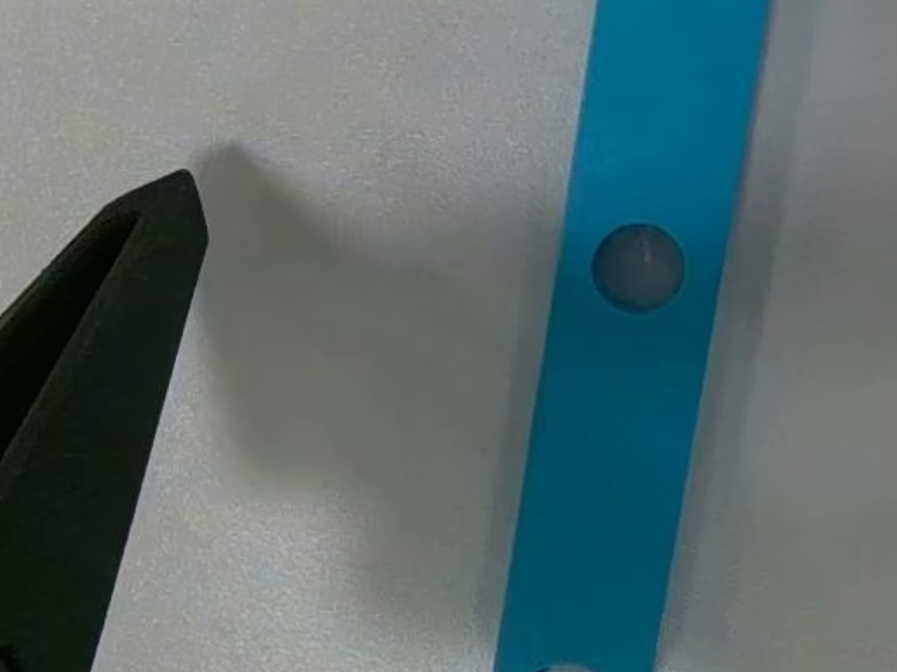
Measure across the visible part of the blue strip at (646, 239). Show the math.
Physical size ≈ 1.8 cm
Edge pixels: (565, 227), (725, 251)
Apparent size = sqrt((725 - 565)^2 + (251 - 227)^2) = 162 px
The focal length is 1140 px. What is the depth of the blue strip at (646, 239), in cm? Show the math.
Depth = focal length * physical size / apparent size = 1140 * 1.8 / 162 = 12.7 cm
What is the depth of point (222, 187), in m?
0.134
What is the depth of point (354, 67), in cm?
13.2
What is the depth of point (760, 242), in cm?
13.1
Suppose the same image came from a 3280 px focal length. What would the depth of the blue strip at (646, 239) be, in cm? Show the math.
Depth = focal length * physical size / apparent size = 3280 * 1.8 / 162 = 36.4 cm
